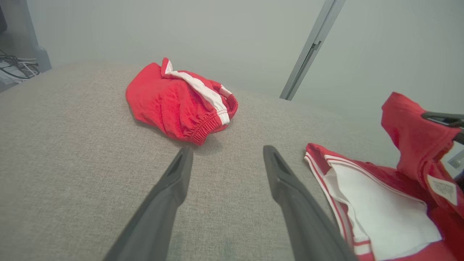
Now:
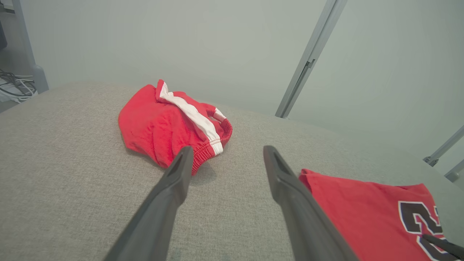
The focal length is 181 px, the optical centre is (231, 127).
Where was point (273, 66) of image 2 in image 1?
[278, 48]
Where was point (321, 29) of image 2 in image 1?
[329, 10]
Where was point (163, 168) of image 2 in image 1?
[171, 138]
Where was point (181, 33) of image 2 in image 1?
[185, 12]
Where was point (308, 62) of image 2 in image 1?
[314, 44]
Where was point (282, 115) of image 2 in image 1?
[285, 99]
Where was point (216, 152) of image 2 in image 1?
[223, 122]
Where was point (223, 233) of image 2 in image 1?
[229, 197]
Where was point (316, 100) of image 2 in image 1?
[320, 84]
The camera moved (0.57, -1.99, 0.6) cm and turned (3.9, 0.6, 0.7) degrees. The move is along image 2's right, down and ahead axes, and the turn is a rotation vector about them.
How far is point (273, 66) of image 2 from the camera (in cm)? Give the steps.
Same point in image 1: (278, 48)
Lens distortion: small
Corrected for the turn = (278, 48) rotated by (-3.9, -0.6, -0.7) degrees = (274, 62)
Disparity in y = 62 - 66 = -4 px, too small to triangulate
Depth ≈ 70.0 cm
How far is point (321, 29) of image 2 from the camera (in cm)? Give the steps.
Same point in image 1: (329, 10)
Lens distortion: small
Corrected for the turn = (329, 10) rotated by (-3.9, -0.6, -0.7) degrees = (321, 26)
Disparity in y = 26 - 29 = -3 px, too small to triangulate
Depth ≈ 63.8 cm
